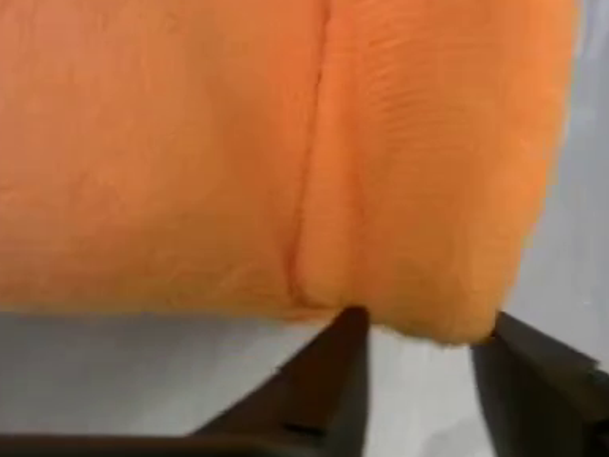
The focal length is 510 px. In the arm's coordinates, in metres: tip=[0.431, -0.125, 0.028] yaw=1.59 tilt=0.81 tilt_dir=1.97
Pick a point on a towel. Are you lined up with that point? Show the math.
Towel: at (257, 132)
Where the gripper would land if lowered straight down: (345, 319)
Offset right in the image ≈ -0.027 m
Offset up in the image ≈ 0.043 m
Image right, in the arm's axes = (cos(yaw), sin(yaw)) = (cos(1.59), sin(1.59)) = (-0.019, 1.000)
Image up, in the arm's axes = (-sin(yaw), cos(yaw)) = (-1.000, -0.019)
Move = offset right × image right + offset up × image up = -0.027 × (-0.019, 1.000) + 0.043 × (-1.000, -0.019) = (-0.042, -0.028) m
Target = tip + move = (0.431, -0.125) + (-0.042, -0.028) = (0.389, -0.153) m
Distance to move = √((-0.042)² + (-0.028)²) = 0.050 m
Lined up (within 0.02 m)? 0.050 ≥ 0.02, so no
